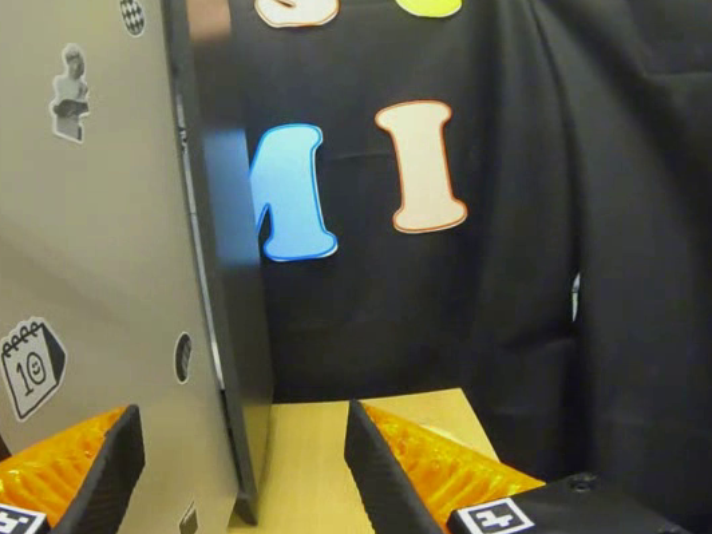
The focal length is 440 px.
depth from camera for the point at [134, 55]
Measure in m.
0.244 meters
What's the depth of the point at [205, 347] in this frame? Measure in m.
0.381 meters
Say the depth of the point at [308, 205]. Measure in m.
0.884 meters
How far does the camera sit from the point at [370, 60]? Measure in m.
0.874 meters
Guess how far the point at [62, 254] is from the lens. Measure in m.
0.171 meters
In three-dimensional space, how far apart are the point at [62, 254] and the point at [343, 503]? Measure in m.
0.596 meters
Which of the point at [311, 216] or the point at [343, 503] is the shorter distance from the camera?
the point at [343, 503]
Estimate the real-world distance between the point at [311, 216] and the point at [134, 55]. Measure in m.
0.649 meters
